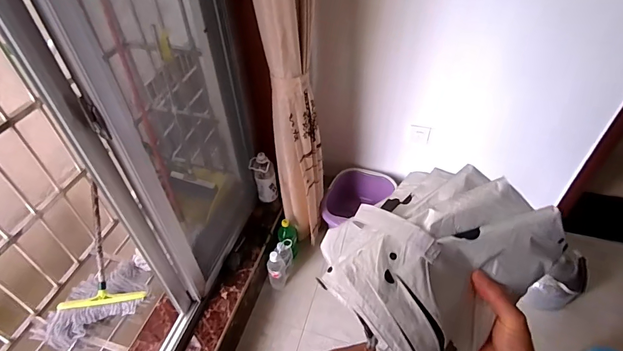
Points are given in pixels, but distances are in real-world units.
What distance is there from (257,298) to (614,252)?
1.71m

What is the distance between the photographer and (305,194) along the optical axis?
1.45 m

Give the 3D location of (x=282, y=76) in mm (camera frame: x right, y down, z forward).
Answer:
(-94, -314, 1148)

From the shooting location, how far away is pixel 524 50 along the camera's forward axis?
136.4 centimetres

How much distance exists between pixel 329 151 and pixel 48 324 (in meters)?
1.33

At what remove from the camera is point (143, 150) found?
63.84 inches

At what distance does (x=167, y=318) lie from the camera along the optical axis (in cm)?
128.8

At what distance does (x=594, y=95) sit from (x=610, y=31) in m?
0.22

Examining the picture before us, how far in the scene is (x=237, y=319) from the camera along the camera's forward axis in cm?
134.8

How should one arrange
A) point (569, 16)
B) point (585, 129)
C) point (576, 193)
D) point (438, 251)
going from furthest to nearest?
point (576, 193) > point (585, 129) > point (569, 16) > point (438, 251)

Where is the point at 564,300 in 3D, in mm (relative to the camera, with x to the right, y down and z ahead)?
(995, 489, 1412)

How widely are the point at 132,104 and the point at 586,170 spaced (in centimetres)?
203.7

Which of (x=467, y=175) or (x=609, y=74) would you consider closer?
(x=467, y=175)

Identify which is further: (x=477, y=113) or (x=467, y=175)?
(x=477, y=113)

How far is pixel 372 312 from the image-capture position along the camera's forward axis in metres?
0.33

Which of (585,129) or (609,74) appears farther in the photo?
(585,129)

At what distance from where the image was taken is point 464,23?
1385 millimetres

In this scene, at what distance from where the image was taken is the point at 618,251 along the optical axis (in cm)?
172.8

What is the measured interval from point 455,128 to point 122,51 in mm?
1468

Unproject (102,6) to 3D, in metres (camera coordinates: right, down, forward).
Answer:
(-0.839, -0.678, 1.448)

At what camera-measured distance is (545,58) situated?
1.35 m

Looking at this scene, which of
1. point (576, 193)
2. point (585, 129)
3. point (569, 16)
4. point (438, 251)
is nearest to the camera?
point (438, 251)

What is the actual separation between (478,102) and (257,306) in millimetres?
1273
